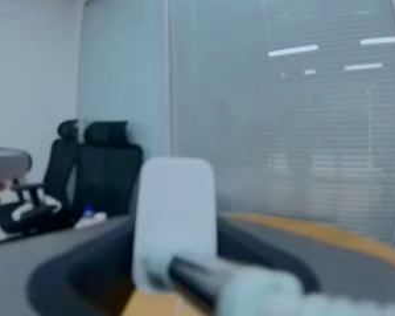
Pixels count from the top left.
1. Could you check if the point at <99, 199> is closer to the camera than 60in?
yes
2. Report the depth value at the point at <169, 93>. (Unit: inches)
about 40.3in
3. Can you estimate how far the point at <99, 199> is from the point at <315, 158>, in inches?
about 45.2in
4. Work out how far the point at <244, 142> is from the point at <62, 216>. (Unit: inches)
about 53.5in
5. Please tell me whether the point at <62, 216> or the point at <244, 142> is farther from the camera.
the point at <62, 216>
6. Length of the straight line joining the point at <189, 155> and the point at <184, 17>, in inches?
about 29.6in
